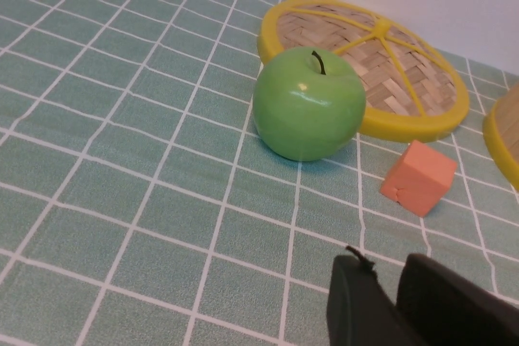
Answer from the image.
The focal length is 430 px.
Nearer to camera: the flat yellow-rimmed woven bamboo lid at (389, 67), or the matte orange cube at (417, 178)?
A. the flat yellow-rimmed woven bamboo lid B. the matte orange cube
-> B. the matte orange cube
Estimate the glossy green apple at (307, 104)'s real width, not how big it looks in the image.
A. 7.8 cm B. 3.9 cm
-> A. 7.8 cm
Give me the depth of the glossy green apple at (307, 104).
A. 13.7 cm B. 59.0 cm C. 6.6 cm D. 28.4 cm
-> D. 28.4 cm
